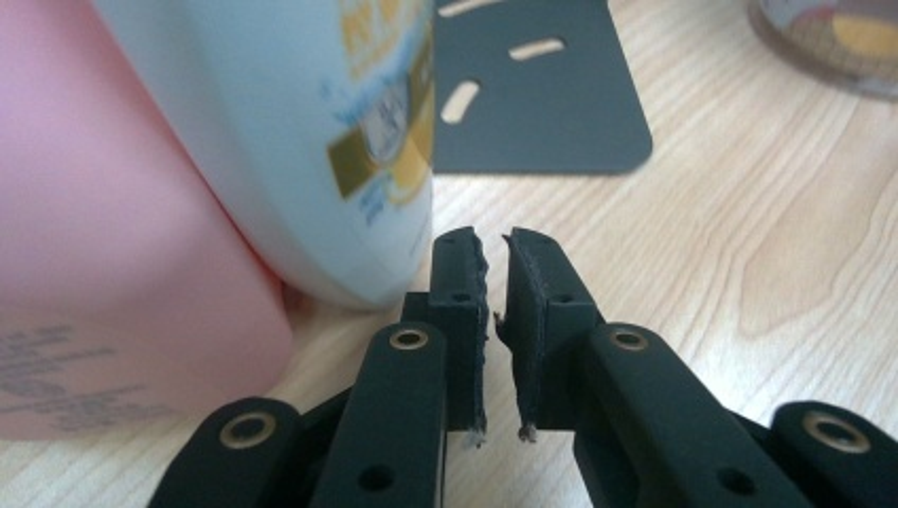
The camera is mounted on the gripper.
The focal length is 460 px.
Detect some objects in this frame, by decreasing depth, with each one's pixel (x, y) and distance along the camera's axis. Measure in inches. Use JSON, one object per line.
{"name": "black slotted plate", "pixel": [579, 109], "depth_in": 6.7}
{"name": "pink plastic bottle", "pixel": [128, 293], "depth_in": 2.7}
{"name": "white plastic bottle", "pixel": [310, 121], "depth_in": 2.6}

